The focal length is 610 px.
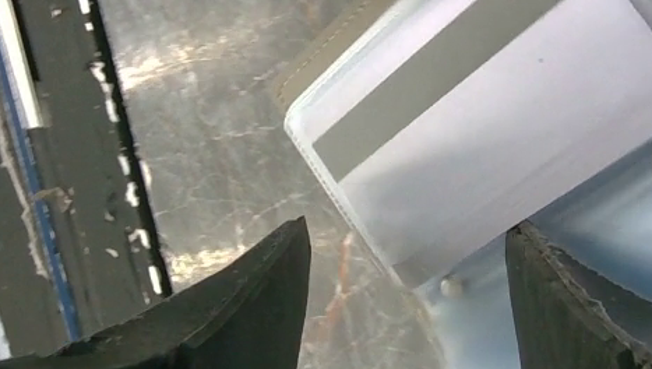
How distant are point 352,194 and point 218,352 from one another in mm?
82

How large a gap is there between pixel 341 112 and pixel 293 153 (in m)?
0.040

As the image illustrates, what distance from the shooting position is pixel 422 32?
0.142 m

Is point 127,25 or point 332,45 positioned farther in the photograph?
point 127,25

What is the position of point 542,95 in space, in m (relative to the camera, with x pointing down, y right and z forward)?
(-0.020, 0.048, 0.129)

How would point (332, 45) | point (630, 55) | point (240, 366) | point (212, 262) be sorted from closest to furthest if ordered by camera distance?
point (240, 366)
point (630, 55)
point (332, 45)
point (212, 262)

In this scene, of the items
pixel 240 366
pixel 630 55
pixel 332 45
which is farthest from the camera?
pixel 332 45

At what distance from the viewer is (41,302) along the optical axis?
288 millimetres

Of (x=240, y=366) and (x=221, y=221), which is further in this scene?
(x=221, y=221)

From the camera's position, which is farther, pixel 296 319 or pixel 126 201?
pixel 126 201

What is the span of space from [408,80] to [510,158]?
3.1 cm

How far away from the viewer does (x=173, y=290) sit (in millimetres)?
241

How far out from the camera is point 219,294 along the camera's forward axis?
0.100 m

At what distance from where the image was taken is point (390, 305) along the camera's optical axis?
0.606 ft

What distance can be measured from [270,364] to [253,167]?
10.2 centimetres

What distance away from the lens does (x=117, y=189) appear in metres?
0.248

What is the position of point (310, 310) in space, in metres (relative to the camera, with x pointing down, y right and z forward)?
(0.042, -0.004, 0.203)

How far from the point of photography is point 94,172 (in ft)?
0.835

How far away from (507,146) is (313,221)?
0.078m

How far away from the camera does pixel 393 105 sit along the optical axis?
0.489ft

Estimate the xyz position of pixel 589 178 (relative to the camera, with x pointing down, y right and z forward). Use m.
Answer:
(-0.001, 0.061, 0.133)

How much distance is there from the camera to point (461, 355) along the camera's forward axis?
0.570 ft

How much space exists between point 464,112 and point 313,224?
73mm
